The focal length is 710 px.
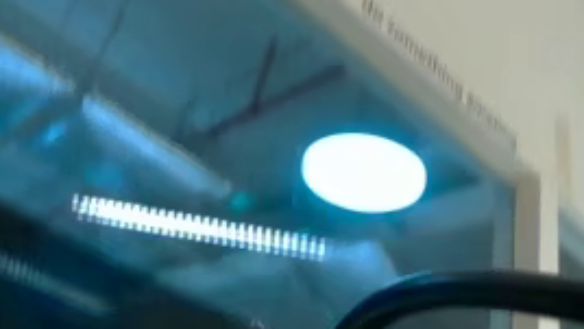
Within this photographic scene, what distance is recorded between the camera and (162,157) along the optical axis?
849 millimetres

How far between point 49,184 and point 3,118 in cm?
7.9

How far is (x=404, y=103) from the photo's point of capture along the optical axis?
1.174 meters

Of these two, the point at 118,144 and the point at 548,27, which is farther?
the point at 548,27

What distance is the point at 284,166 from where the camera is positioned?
0.981 m

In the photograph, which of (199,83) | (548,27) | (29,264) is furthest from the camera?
(548,27)

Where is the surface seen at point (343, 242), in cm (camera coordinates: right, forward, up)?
(7.5, 102.3, -11.2)

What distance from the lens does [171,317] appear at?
794 millimetres

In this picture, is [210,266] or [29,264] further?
[210,266]

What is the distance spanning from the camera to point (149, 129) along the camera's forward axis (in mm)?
838

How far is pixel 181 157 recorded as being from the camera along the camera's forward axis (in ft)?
2.845

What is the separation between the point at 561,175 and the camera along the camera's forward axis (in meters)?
1.416

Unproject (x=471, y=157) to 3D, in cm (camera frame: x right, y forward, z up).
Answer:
(32.8, 127.5, 1.3)

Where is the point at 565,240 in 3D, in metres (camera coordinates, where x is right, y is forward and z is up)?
(0.588, 1.493, -0.163)

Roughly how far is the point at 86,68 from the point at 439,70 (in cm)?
59.6

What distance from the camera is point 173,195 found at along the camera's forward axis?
0.845m

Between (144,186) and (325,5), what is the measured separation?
39.6 cm

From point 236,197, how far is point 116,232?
0.590 ft

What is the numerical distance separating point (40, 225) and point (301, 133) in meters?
0.413

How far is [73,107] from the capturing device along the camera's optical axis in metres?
0.783

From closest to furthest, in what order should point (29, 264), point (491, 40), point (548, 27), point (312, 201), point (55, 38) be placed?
point (29, 264) < point (55, 38) < point (312, 201) < point (491, 40) < point (548, 27)

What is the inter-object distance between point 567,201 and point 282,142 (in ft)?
2.360

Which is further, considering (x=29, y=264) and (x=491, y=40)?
(x=491, y=40)
